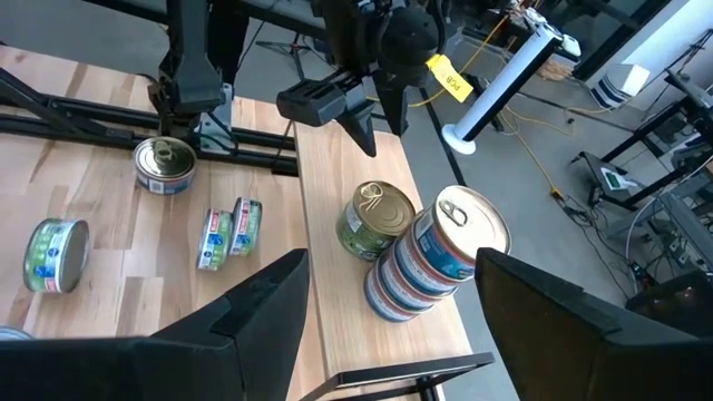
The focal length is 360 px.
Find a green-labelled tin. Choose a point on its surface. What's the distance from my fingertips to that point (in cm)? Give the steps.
Where the fingertips would meet: pixel (398, 261), depth: about 10.9 cm
Green-labelled tin: pixel (218, 218), depth: about 48.2 cm
Forward = object depth - fingertip depth = 48.2 - 10.9 = 37.3 cm
Right of the fingertips: about -20.4 cm
Down from the fingertips: about 0.6 cm
Total distance = sqrt(forward^2 + right^2 + down^2) = sqrt(37.3^2 + (-20.4)^2 + 0.6^2) = 42.5 cm
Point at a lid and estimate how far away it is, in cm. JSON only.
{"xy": [382, 204], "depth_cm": 45.2}
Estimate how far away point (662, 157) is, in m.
3.765
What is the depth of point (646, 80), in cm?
465.4
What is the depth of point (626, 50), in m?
4.650
